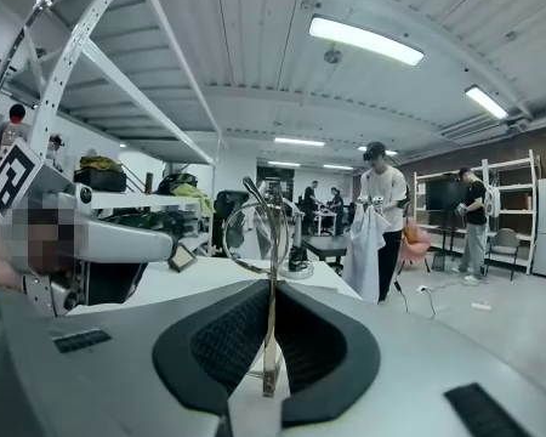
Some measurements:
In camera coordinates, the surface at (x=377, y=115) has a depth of 277 cm.
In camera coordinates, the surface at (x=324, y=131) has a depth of 410 cm.
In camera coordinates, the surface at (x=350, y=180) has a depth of 497 cm.
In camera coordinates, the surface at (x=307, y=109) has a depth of 311 cm.
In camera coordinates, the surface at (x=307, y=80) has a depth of 223 cm.
